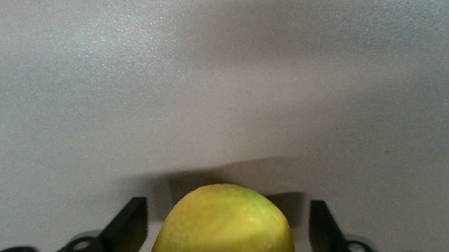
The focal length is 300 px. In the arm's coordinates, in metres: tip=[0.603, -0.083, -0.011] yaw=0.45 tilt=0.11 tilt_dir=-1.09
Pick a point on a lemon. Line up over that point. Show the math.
Lemon: at (222, 247)
Where the gripper would land: (228, 215)
Gap right in the picture ≈ 0.002 m
Gap up in the picture ≈ 0.026 m (measured in the arm's xy plane; from this camera angle, the point appears below the landing spot)
Picture right, in the arm's axes = (cos(yaw), sin(yaw)) = (cos(0.45), sin(0.45)) = (0.900, 0.435)
Picture up, in the arm's axes = (-sin(yaw), cos(yaw)) = (-0.435, 0.900)
Move = gap right × picture right + gap up × picture up = 0.002 × (0.900, 0.435) + 0.026 × (-0.435, 0.900) = (-0.010, 0.024) m
Goal = tip + move = (0.603, -0.083) + (-0.010, 0.024) = (0.593, -0.059) m
Distance to move = √((-0.010)² + 0.024²) = 0.026 m
Already lined up (within 0.02 m)? 0.026 ≥ 0.02, so no
